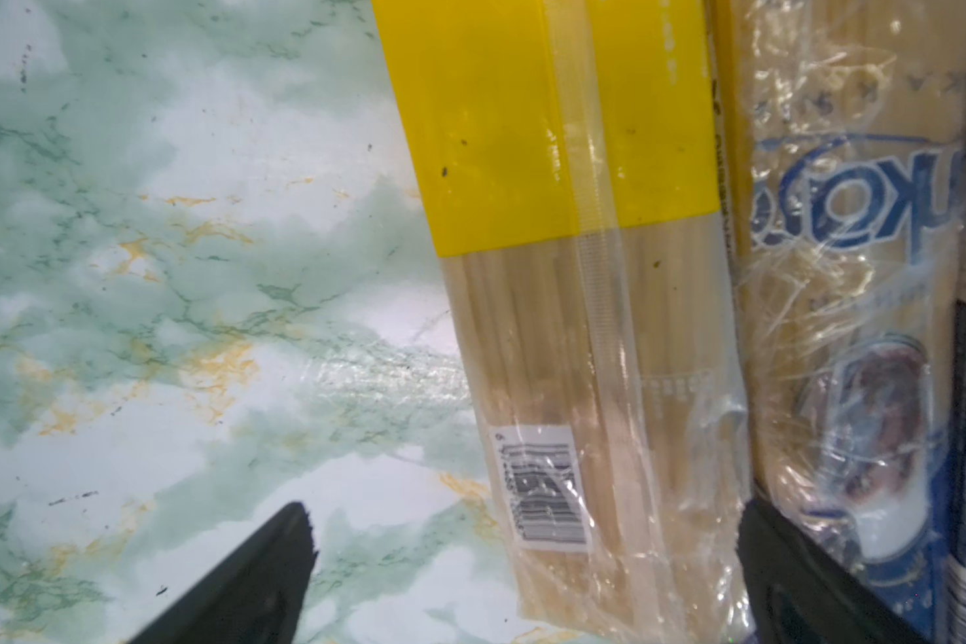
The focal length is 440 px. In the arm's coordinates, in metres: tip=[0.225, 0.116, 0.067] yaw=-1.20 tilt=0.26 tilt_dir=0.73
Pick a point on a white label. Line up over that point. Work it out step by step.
White label: pixel (538, 461)
Spot straight below the gripper: (523, 457)
Error right in the picture ≈ 0.004 m
Error up in the picture ≈ -0.001 m
Picture right, in the arm's axes = (cos(yaw), sin(yaw)) = (cos(-1.20), sin(-1.20)) = (0.362, -0.932)
Picture up, in the arm's axes = (-sin(yaw), cos(yaw)) = (0.932, 0.362)
Move = error right × picture right + error up × picture up = 0.004 × (0.362, -0.932) + (-0.001) × (0.932, 0.362) = (0.001, -0.004) m
Target = tip + move = (0.225, 0.116) + (0.001, -0.004) = (0.226, 0.112) m
Distance to move = √(0.001² + (-0.004)²) = 0.004 m
Lined up before moving (within 0.02 m)? 0.004 < 0.02, so yes
